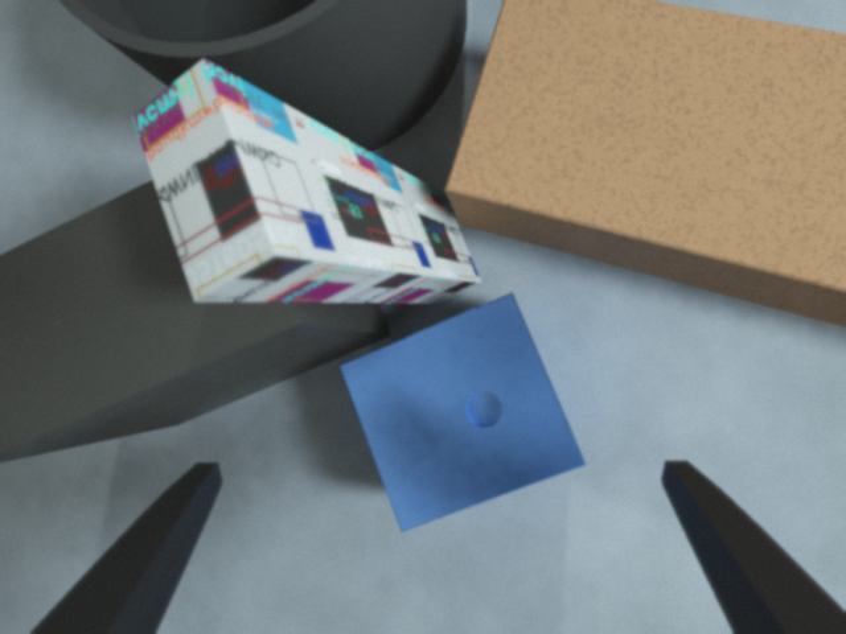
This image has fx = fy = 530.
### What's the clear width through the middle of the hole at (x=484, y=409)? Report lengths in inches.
0.5 inches

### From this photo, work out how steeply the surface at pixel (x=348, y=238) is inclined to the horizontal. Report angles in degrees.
77°

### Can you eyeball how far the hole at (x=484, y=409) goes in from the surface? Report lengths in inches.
0.2 inches

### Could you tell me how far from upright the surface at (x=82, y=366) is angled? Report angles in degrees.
90°

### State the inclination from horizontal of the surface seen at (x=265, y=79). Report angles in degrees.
90°

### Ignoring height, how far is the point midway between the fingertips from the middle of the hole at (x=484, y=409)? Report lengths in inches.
0.3 inches

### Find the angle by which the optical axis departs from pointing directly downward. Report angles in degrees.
11°

